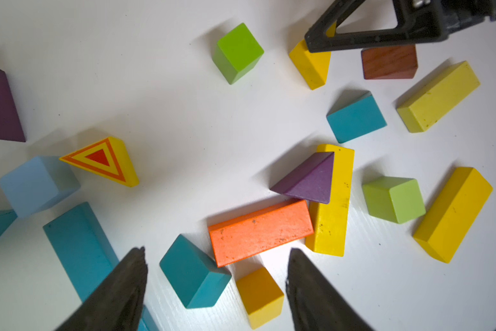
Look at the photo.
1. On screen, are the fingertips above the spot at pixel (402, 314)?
Yes
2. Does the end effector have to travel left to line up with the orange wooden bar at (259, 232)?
No
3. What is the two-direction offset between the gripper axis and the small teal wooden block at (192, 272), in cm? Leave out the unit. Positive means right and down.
-1.9, 7.2
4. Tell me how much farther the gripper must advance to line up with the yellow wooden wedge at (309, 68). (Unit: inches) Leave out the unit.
5.6
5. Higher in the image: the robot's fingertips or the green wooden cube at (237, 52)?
The green wooden cube at (237, 52)
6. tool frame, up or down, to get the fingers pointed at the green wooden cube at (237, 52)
up
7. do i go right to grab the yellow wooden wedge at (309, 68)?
Yes
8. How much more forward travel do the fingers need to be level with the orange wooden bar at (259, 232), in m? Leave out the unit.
0.066
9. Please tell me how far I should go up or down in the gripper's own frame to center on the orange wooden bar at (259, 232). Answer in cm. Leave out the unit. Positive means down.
6.0
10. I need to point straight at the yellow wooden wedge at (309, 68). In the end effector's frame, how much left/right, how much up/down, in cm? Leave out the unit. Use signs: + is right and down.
8.6, -5.2
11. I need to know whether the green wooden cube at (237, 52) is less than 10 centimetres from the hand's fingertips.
No
